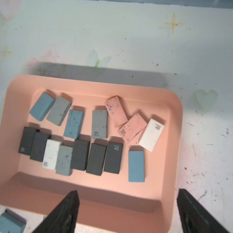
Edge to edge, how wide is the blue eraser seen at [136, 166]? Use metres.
0.025 metres
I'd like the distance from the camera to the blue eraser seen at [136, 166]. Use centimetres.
20.6 centimetres
